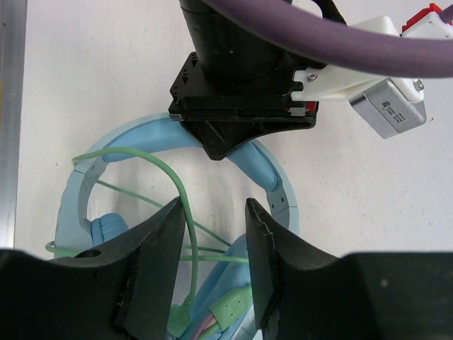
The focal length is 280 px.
How much more forward travel do the fingers need to be level with the black arm mount at (x=233, y=86), in cm? Just the number.
Answer:
7
How far away from the viewer does the earcup at (x=109, y=226) sit, in cm? Just the number.
Answer:
19
